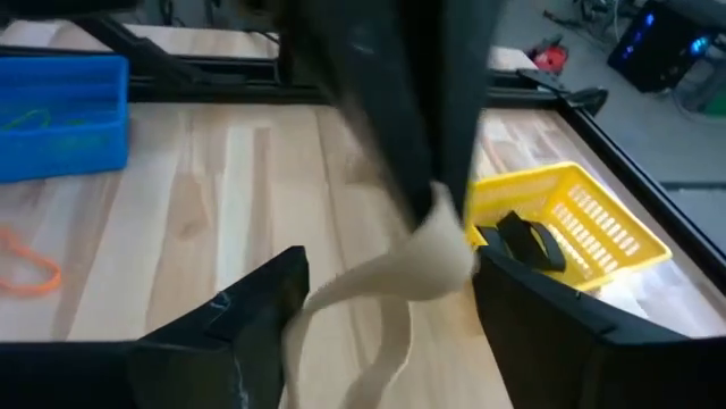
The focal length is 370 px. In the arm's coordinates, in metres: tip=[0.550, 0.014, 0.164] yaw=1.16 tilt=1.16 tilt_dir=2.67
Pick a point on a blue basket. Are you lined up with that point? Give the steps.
Blue basket: pixel (64, 115)
Going straight down, the gripper lands at: (397, 263)
Offset right in the picture ~ -0.296 m
Offset up in the picture ~ 0.258 m
Picture right, in the arm's axes = (cos(yaw), sin(yaw)) = (cos(1.16), sin(1.16)) = (0.399, 0.917)
Picture up, in the arm's axes = (-sin(yaw), cos(yaw)) = (-0.917, 0.399)
Move = offset right * picture right + offset up * picture up = -0.296 * (0.399, 0.917) + 0.258 * (-0.917, 0.399) = (-0.355, -0.168) m
New position = tip + move = (0.550, 0.014) + (-0.355, -0.168) = (0.195, -0.154) m
Length of the move = sqrt((-0.355)**2 + (-0.168)**2) = 0.393 m
Lined up (within 0.02 m)? 0.393 >= 0.02, so no
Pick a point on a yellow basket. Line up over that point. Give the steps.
Yellow basket: pixel (556, 197)
Going straight down, the gripper lands at: (397, 263)
Offset right in the picture ~ 0.201 m
Offset up in the picture ~ 0.199 m
Picture right, in the arm's axes = (cos(yaw), sin(yaw)) = (cos(1.16), sin(1.16)) = (0.399, 0.917)
Picture up, in the arm's axes = (-sin(yaw), cos(yaw)) = (-0.917, 0.399)
Move = offset right * picture right + offset up * picture up = 0.201 * (0.399, 0.917) + 0.199 * (-0.917, 0.399) = (-0.102, 0.264) m
New position = tip + move = (0.550, 0.014) + (-0.102, 0.264) = (0.448, 0.278) m
Length of the move = sqrt((-0.102)**2 + 0.264**2) = 0.283 m
Lined up to begin with (within 0.02 m)? 0.283 >= 0.02, so no
